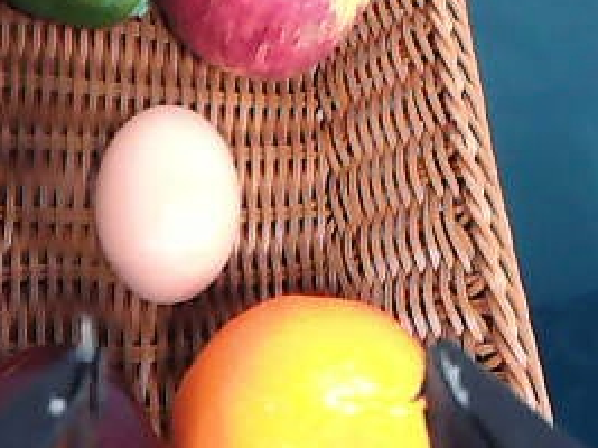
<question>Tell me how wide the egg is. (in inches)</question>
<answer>About 1.7 inches.</answer>
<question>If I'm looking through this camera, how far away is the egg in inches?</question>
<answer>About 11.5 inches.</answer>
